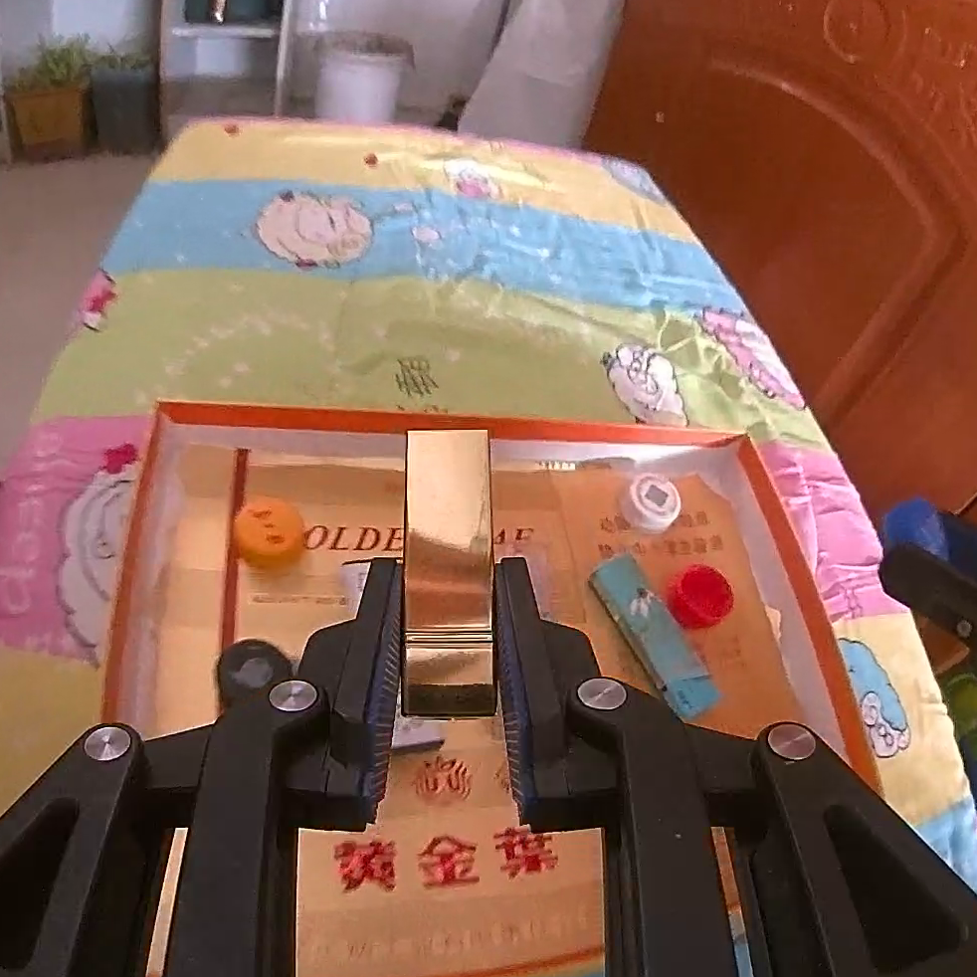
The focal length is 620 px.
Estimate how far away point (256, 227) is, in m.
0.41
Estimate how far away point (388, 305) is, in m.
0.37
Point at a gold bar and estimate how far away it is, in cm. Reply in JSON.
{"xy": [450, 668], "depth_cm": 10.8}
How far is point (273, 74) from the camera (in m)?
1.52
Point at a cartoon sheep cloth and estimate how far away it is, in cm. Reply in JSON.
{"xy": [886, 721], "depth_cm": 23.8}
